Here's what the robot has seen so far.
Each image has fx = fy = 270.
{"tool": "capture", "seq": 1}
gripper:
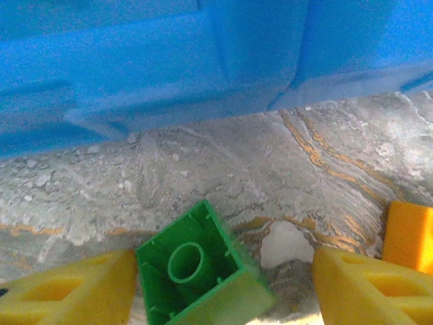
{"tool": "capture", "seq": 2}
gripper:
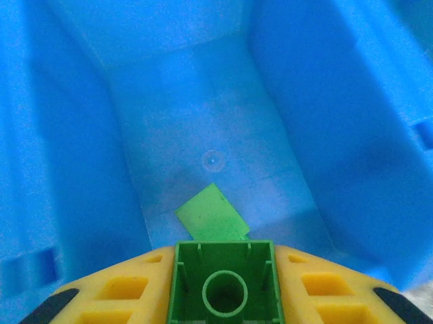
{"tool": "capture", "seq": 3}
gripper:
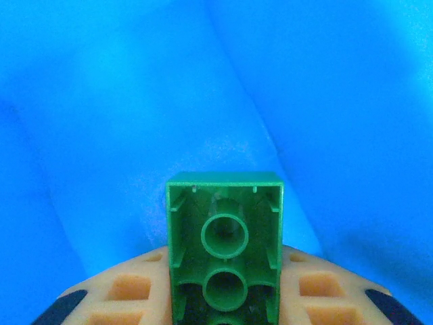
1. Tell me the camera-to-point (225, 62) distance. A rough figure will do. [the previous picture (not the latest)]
Estimated at 23 cm.
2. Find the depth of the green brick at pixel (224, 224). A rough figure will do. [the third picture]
8 cm.
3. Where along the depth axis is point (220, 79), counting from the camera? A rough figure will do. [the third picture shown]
Close to 15 cm.
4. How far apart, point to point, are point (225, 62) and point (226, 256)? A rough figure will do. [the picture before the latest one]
I'd say 19 cm.
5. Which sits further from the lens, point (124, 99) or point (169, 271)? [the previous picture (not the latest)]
Point (124, 99), it's more distant.
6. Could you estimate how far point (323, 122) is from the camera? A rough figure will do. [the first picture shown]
10 cm, roughly.
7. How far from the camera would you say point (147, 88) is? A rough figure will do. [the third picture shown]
About 16 cm.
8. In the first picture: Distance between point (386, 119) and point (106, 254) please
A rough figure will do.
About 11 cm, straight-line.
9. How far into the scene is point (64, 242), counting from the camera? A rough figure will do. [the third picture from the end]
The depth is 10 cm.
